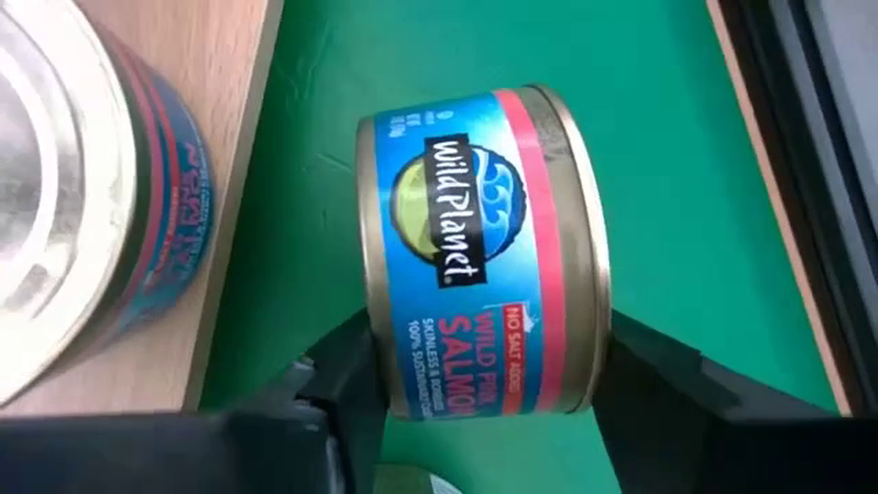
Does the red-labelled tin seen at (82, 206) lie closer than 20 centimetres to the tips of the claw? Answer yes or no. yes
